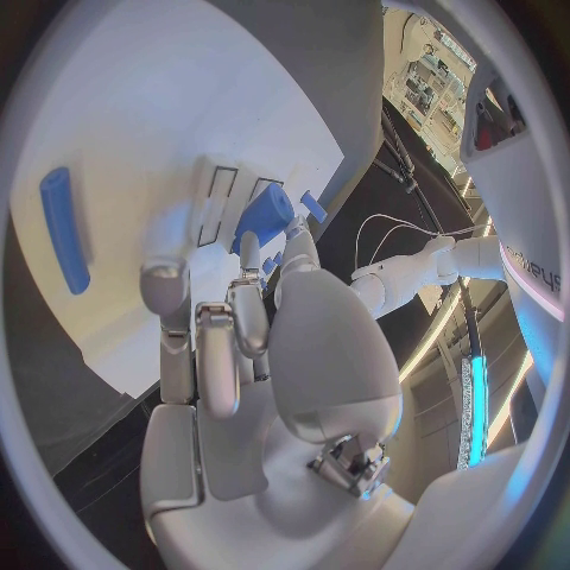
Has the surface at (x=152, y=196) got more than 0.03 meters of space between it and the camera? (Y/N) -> Y
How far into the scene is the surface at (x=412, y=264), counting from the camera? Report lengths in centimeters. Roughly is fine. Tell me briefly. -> The z-distance from the camera to the surface at (x=412, y=264) is 34 centimeters.
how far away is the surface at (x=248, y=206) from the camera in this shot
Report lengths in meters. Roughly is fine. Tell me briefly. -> The distance between the lens and the surface at (x=248, y=206) is 0.13 meters.
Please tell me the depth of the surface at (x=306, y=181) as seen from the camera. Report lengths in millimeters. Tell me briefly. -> The surface at (x=306, y=181) sits 215 millimeters from the camera.
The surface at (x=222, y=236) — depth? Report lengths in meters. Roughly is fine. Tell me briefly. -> The range from the camera to the surface at (x=222, y=236) is 0.13 meters.
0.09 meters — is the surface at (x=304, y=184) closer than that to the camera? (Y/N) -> N
